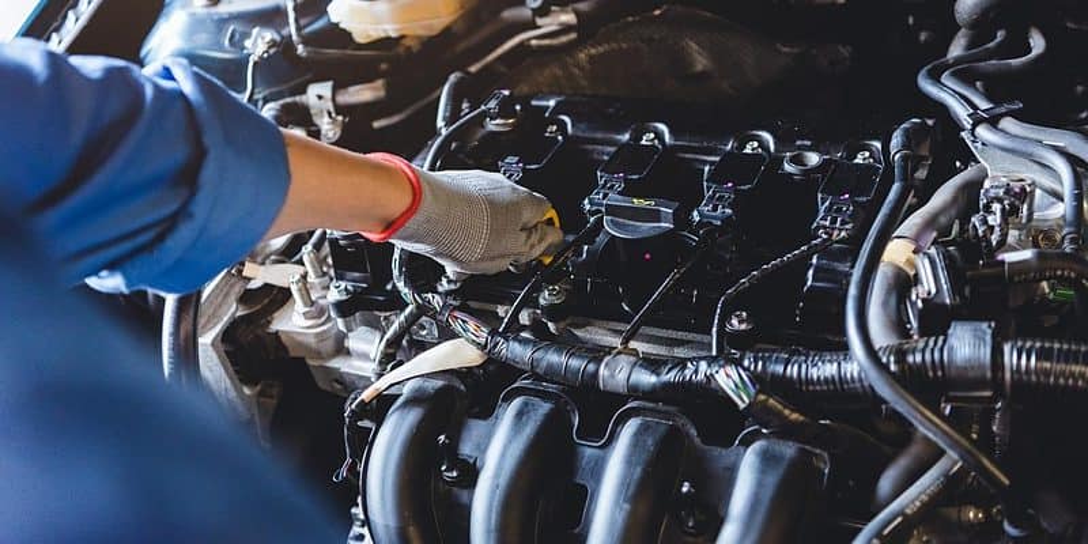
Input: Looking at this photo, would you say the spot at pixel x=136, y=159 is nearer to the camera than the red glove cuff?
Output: yep
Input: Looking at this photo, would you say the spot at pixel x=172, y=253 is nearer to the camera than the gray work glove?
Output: yep
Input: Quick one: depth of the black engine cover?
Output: Depth: 1.53 m.
